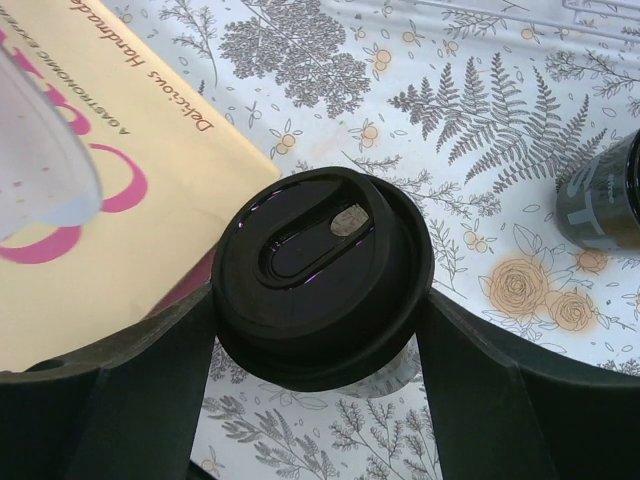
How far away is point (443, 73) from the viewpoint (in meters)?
0.292

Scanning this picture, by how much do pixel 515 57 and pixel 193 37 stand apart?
0.245m

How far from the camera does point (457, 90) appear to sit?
11.42 inches

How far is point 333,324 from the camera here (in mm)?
114

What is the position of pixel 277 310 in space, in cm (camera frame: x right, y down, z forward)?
(-1.4, 2.1, 12.6)

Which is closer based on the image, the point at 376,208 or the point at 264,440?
the point at 376,208

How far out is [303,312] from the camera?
0.122 meters

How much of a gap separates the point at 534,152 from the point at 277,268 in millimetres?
237

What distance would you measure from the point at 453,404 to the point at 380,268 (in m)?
0.042

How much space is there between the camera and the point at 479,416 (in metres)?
0.088

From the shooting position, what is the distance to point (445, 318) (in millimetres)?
111

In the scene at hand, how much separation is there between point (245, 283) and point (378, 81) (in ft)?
0.716

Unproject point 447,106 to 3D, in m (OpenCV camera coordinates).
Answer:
(0.094, -0.102, 0.290)

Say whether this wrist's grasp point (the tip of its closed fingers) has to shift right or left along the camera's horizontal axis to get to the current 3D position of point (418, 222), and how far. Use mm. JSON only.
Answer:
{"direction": "right", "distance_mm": 35}

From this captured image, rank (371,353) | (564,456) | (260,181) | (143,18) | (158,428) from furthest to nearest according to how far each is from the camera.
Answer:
(143,18), (260,181), (371,353), (158,428), (564,456)

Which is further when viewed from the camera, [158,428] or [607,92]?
[607,92]

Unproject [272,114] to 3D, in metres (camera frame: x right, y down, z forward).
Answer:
(-0.036, -0.098, 0.295)

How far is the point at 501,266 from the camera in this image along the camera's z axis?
0.280 metres

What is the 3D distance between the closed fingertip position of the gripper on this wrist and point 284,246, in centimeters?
2.2

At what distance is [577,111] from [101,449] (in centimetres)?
34.1

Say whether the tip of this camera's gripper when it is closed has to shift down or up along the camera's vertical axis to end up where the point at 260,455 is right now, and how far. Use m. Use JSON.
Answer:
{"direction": "down", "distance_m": 0.131}

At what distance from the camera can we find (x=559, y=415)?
0.191ft

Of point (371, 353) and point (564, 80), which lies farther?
point (564, 80)

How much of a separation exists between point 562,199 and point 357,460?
228 millimetres

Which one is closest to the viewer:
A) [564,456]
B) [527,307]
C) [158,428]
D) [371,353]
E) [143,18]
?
[564,456]

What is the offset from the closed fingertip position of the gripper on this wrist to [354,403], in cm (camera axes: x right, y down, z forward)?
(2.6, 9.4, 12.8)

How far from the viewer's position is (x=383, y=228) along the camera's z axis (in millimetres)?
124
